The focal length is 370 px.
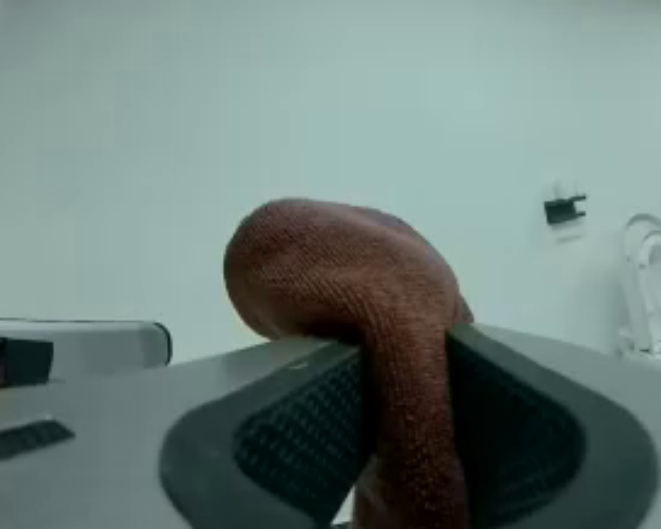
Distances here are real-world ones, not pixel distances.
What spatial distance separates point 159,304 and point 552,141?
165.9cm

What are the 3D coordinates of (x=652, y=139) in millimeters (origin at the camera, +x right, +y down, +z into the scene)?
(1687, -560, 1381)

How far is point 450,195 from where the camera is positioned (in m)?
1.316

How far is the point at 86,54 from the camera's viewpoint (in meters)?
1.192

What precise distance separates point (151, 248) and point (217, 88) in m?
0.598

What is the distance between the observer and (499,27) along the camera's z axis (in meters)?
1.301

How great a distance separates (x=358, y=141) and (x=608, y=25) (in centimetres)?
165.6

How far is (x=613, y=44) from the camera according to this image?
134.7cm

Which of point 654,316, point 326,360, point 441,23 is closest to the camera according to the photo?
point 326,360

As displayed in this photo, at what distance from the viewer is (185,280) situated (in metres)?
1.256

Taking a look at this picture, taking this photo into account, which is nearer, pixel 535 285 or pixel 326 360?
pixel 326 360

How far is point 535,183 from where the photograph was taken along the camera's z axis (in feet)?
4.392

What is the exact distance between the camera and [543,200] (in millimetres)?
1344

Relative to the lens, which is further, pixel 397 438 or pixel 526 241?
pixel 526 241

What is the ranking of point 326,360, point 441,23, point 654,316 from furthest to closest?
point 441,23
point 654,316
point 326,360

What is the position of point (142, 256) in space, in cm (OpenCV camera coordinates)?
(-62.8, -0.4, 124.2)

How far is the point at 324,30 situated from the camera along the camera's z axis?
1.255 metres

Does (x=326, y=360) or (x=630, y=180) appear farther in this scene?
(x=630, y=180)

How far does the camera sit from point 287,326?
114 mm

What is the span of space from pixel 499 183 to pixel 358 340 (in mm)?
1427

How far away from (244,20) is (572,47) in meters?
1.585

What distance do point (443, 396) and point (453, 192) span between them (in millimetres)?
1321

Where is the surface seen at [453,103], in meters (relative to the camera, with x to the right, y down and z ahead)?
(0.479, -0.633, 1.300)
